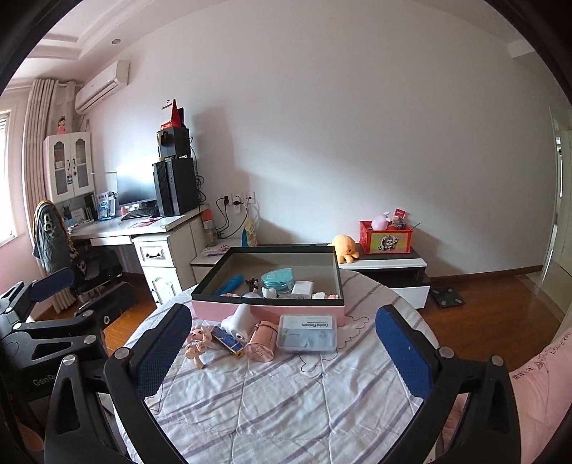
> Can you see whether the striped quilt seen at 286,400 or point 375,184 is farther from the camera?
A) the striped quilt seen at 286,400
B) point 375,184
B
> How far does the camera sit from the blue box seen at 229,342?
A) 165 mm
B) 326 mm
B
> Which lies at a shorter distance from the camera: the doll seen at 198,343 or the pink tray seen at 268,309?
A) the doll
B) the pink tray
A
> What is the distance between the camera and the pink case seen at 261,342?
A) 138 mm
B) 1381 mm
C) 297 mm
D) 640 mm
C
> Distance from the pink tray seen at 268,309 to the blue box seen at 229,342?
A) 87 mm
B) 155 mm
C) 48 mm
A
